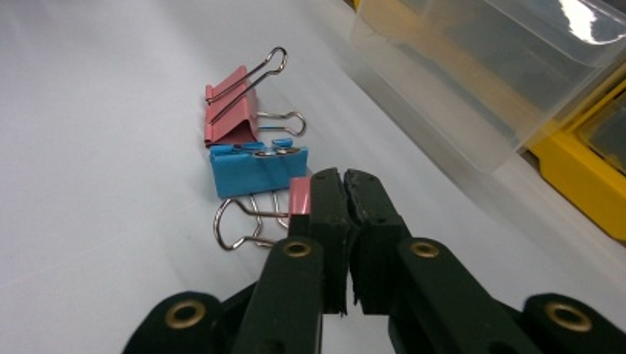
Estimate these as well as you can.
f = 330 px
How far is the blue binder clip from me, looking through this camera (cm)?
In camera coordinates, the blue binder clip has a depth of 14.7 centimetres.
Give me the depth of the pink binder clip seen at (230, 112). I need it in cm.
The estimated depth of the pink binder clip seen at (230, 112) from the camera is 16.5 centimetres.
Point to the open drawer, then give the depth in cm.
No open drawer in view, so I can't say.
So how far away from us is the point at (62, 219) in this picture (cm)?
The image puts the point at (62, 219) at a depth of 13.4 centimetres.
